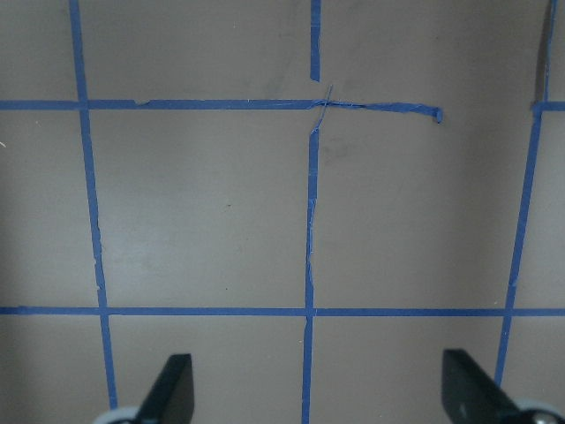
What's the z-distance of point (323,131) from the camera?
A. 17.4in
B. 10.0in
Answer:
A
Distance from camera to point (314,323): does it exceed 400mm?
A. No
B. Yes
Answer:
B
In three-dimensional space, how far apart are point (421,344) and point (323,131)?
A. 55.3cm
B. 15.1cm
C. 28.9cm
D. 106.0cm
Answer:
C
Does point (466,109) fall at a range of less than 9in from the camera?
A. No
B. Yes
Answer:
A
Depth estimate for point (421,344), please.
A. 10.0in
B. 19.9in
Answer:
B
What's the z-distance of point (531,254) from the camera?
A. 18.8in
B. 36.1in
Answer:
A
